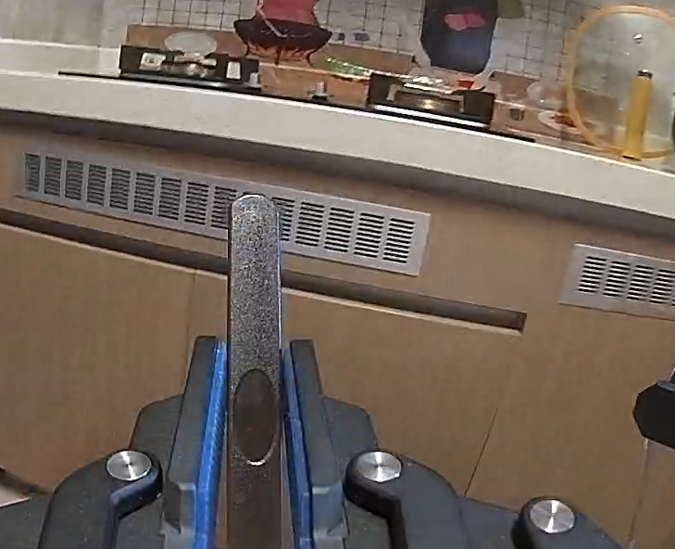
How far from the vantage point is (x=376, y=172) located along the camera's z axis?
68.7cm

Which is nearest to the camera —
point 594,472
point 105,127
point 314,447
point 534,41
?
point 314,447

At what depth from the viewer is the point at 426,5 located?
1.140 metres

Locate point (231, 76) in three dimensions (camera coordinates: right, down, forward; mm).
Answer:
(-184, -348, 952)

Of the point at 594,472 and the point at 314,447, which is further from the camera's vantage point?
the point at 594,472

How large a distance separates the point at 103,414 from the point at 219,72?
2.029 ft

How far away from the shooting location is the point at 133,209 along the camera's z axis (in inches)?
29.05

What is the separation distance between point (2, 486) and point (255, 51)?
1.126 m

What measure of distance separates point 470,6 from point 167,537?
4.149 feet

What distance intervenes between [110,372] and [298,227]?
38.0cm

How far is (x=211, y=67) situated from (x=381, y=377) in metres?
0.607

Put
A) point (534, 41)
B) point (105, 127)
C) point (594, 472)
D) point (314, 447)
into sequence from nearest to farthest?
1. point (314, 447)
2. point (105, 127)
3. point (594, 472)
4. point (534, 41)

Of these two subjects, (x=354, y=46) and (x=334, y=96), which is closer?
(x=334, y=96)

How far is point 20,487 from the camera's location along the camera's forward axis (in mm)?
1032

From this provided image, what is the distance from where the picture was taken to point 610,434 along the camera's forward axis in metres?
0.761

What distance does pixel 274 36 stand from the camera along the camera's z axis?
3.923 feet

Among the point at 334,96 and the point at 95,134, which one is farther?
the point at 334,96

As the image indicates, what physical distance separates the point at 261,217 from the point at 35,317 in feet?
2.690

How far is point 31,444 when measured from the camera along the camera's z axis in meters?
0.905

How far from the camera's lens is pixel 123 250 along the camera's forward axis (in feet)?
2.503

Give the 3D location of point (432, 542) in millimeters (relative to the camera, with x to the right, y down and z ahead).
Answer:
(13, 35, 68)

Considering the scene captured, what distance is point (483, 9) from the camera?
1.129 metres

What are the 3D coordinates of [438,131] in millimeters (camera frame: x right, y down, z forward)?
(119, -162, 640)
